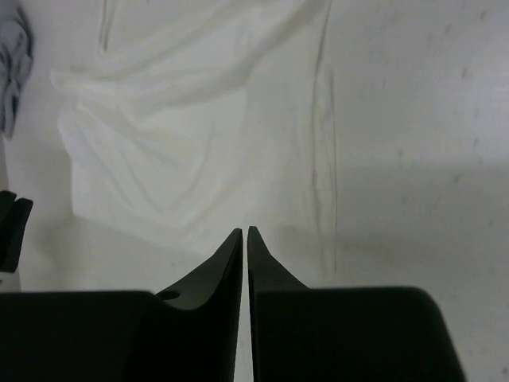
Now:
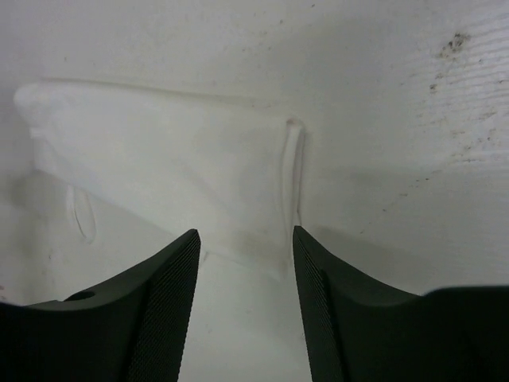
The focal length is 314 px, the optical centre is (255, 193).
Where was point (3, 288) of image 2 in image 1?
hidden
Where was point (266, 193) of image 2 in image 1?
out of view
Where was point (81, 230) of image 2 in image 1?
hidden
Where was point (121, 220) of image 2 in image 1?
hidden
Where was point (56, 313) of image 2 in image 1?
on the gripper
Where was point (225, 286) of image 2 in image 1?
out of view
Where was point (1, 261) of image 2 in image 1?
hidden
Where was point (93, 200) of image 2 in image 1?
hidden
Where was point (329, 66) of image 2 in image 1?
hidden
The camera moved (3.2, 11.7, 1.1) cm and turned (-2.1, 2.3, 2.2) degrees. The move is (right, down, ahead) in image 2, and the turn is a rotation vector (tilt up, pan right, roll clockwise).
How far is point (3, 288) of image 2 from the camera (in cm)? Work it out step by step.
Same point in image 1: hidden, so can't triangulate
Estimated depth ≈ 54.1 cm
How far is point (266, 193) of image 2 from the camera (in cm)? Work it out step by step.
Same point in image 1: out of view, so can't triangulate
Estimated depth ≈ 19.4 cm
